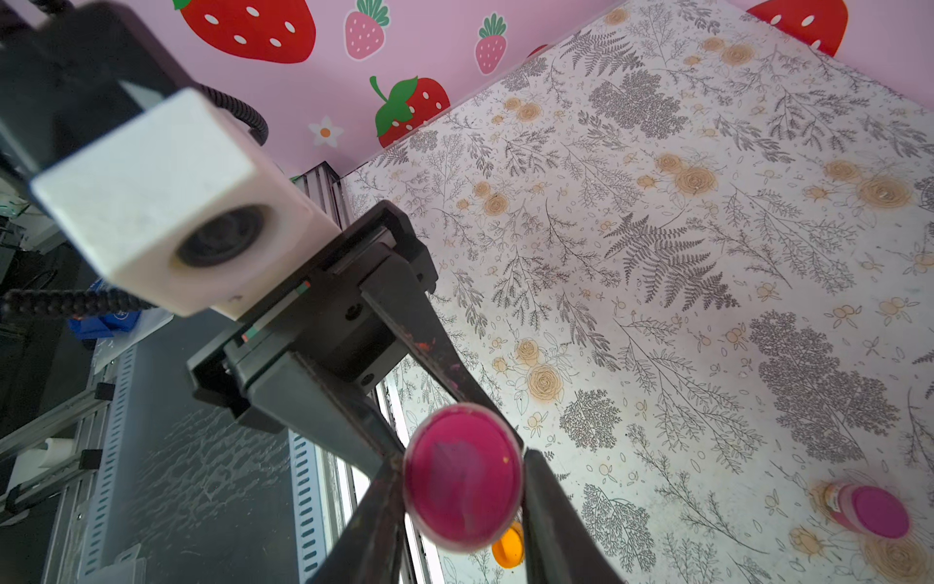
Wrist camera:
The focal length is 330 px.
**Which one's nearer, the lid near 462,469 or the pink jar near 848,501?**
the lid

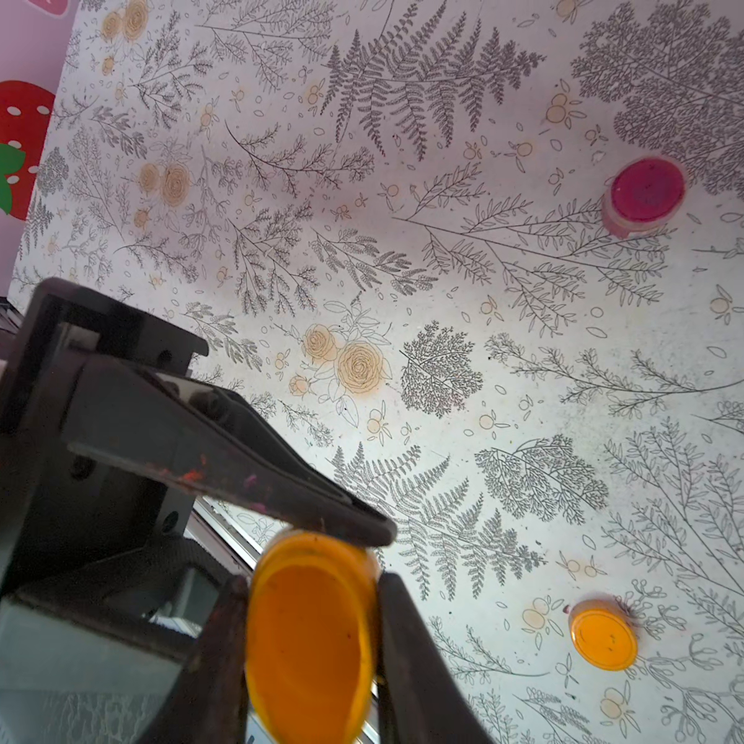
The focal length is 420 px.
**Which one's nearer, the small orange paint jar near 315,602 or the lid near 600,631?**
the small orange paint jar

